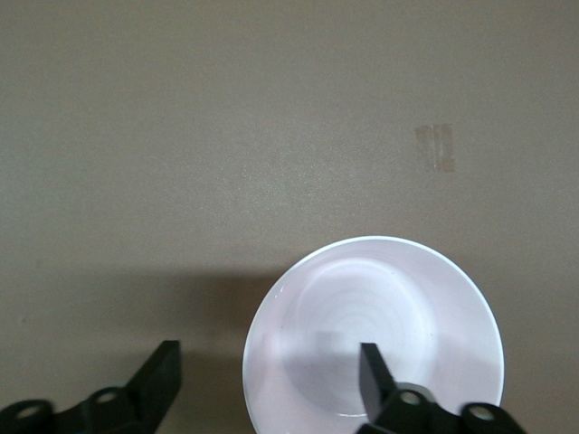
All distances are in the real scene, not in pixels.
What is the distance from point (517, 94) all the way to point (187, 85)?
0.638ft

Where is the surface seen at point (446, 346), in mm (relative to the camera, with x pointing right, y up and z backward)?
(82, -67, -186)

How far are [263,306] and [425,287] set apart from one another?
0.086 metres

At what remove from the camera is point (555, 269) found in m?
0.206

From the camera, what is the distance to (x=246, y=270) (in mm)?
197

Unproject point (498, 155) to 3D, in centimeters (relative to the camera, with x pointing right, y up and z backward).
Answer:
(12.2, 3.9, -20.6)

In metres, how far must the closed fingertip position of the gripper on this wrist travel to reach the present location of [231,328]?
0.040

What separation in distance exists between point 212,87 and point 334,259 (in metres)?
0.119

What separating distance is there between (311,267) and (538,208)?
141 mm

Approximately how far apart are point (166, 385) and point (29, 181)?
14.1cm

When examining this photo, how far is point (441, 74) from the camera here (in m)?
0.206

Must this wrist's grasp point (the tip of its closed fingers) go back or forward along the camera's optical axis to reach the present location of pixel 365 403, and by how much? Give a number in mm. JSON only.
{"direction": "back", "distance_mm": 27}

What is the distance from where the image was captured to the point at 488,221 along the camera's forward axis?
20.5cm

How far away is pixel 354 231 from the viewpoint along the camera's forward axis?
0.201 meters

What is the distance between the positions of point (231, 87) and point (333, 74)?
5.9 cm

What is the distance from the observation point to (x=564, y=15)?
211 millimetres

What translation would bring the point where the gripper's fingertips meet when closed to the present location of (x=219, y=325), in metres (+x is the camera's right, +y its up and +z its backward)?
(-0.030, 0.004, -0.032)

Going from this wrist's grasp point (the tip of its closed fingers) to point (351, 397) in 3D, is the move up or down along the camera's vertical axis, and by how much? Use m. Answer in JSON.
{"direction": "down", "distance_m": 0.037}

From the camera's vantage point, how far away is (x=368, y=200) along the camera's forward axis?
0.662 feet

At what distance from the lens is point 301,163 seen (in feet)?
0.657

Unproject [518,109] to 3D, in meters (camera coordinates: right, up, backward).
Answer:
(0.135, 0.066, -0.208)

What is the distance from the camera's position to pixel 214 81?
0.199 metres
